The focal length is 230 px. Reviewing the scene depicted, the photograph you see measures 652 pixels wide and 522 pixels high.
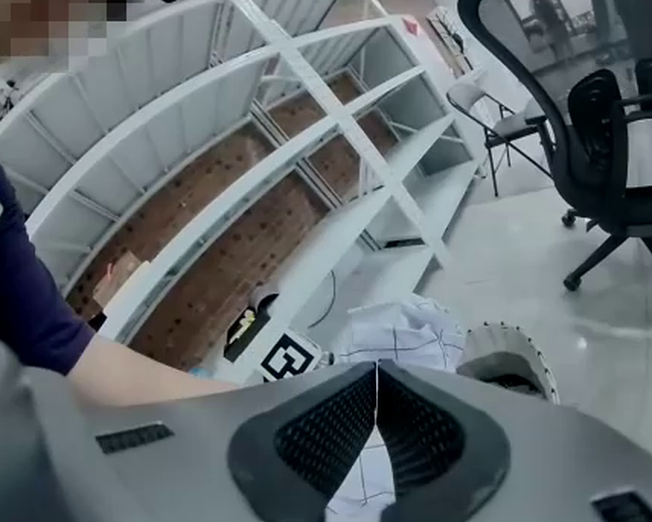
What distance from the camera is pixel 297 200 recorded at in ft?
4.97

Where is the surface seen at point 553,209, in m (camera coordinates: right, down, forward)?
(1.160, -0.263, 0.805)

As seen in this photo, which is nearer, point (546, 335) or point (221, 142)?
point (546, 335)

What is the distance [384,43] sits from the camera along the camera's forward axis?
4.135ft

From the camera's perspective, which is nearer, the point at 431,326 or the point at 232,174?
the point at 431,326

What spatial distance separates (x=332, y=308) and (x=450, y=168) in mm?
1483

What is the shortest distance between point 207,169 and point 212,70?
651 millimetres

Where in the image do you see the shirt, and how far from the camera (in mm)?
(401, 326), 279 mm

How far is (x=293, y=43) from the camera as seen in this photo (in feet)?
2.66

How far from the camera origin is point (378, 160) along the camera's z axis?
3.301ft

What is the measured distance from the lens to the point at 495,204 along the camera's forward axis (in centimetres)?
118.4

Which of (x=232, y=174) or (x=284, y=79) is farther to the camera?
(x=232, y=174)

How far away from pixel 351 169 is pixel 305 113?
543 mm

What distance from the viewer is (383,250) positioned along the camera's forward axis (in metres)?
1.52

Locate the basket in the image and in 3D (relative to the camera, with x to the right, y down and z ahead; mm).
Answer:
[511,372], at (496, 326, 477)

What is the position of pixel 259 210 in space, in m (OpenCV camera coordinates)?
(-0.410, -0.301, 1.403)

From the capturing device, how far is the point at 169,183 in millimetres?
1171

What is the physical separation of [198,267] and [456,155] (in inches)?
78.02

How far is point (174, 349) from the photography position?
119.4 centimetres

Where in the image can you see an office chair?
[620,114]
